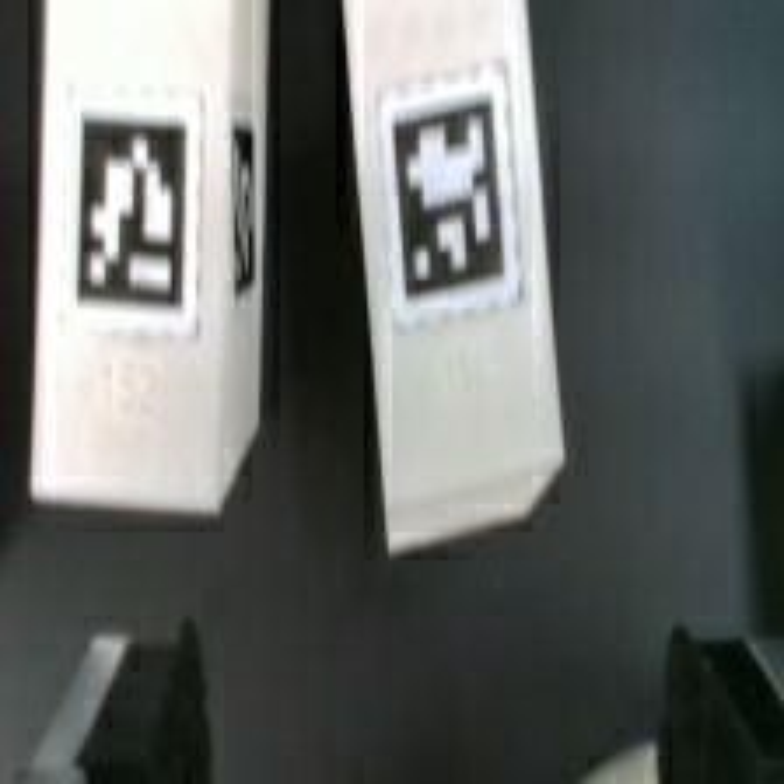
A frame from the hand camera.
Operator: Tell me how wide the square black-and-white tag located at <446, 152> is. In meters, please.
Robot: My estimate is 0.025 m.
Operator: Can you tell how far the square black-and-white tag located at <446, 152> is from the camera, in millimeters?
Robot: It's 108 mm away.
